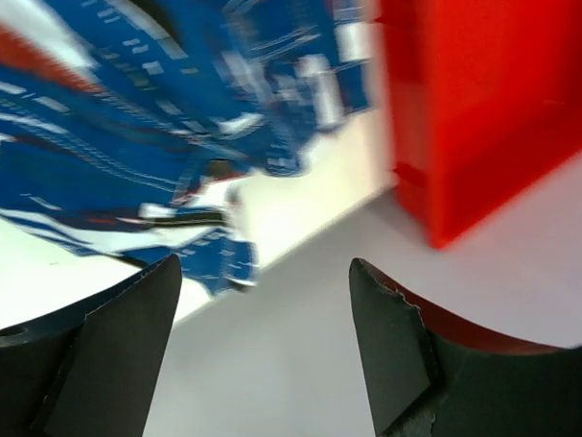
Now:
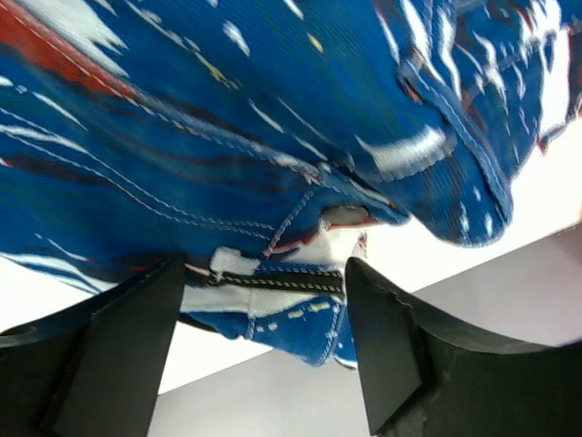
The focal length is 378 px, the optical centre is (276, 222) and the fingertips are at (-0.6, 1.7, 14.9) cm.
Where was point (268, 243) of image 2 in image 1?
[172, 194]
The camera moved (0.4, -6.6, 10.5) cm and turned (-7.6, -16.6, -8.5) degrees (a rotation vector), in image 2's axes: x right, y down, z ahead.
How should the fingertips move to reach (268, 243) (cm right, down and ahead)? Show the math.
Same point in image 1: (172, 194)
Lens distortion: small
With the camera's turn undone = (172, 194) rotated by (7.6, 16.6, 8.5) degrees = (292, 138)
Disparity in y = 138 - 243 = -105 px
Pixels from centre = 138 - 222 = -84 px
Depth = (focal length · move down - pixels from centre · move ahead) / disparity = (378 · (-6.6) - (-84) · 10.5) / (-105) = (-2494.8 - (-882)) / (-105) = -1612.8 / (-105) = 15.4 cm
Right of the camera = (x - centre x) · depth / focal length = (268 - 276) · 15.4 / 378 = -0.3 cm
Down from the camera = (y - centre y) · depth / focal length = (243 - 222) · 15.4 / 378 = 0.9 cm
Offset = (right, down, depth) - fingertips = (-0.3, 0.9, 15.4) - (-0.6, 1.7, 14.9) = (0.3, -0.8, 0.5) cm
Between the fingers? maybe
